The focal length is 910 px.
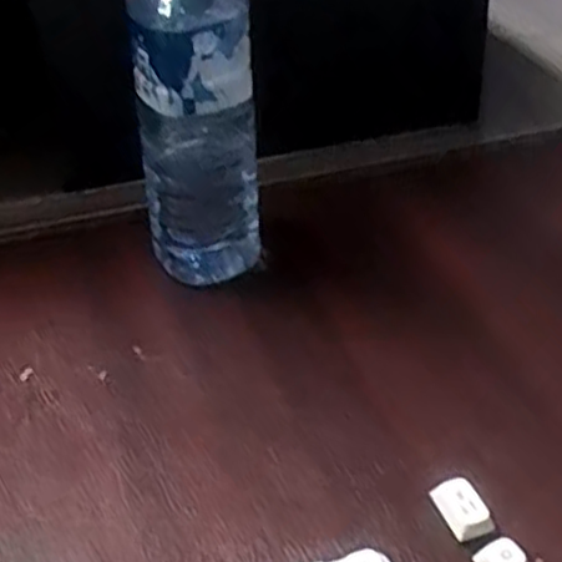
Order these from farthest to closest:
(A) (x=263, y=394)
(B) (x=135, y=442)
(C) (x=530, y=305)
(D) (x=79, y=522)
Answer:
(C) (x=530, y=305)
(A) (x=263, y=394)
(B) (x=135, y=442)
(D) (x=79, y=522)

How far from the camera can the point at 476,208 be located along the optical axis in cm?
62.1

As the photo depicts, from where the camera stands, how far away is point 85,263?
61.0 cm

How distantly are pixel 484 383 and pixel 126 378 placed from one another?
0.192 metres

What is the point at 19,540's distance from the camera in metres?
0.408

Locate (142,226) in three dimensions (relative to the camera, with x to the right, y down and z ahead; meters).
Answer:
(-0.092, -0.036, 0.596)

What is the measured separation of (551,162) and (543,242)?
0.087 metres

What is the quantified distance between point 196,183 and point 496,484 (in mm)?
248

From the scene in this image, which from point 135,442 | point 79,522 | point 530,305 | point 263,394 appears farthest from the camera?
point 530,305

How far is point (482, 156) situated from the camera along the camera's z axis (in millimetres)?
666

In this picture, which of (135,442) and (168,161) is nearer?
(135,442)

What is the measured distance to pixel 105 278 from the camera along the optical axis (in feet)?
1.955

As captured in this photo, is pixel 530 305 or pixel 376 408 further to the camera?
pixel 530 305

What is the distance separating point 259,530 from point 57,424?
129 mm

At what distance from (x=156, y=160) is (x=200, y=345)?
0.374ft

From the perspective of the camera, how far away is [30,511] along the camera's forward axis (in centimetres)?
42.3

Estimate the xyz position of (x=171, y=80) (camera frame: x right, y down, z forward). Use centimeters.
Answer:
(-5.9, -10.8, 48.3)

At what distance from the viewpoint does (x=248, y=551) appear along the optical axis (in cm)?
40.2

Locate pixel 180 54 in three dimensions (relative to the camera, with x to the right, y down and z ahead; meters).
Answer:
(-0.053, -0.119, 0.467)

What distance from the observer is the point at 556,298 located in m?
0.558

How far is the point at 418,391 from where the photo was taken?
19.09 inches

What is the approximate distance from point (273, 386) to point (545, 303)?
0.575 feet

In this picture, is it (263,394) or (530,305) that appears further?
(530,305)
